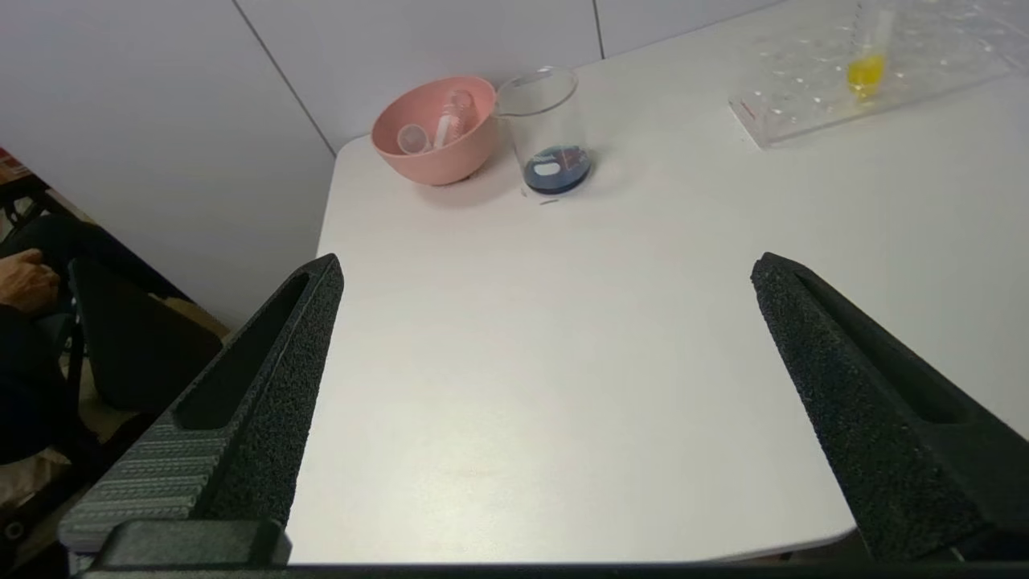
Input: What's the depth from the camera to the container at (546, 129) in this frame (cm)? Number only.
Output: 52.1
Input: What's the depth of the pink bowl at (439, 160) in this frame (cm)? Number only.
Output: 54.2
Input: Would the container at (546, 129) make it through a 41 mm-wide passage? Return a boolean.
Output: False
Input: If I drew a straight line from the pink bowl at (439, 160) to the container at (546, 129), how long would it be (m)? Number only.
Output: 0.115
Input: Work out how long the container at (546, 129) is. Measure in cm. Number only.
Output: 13.2
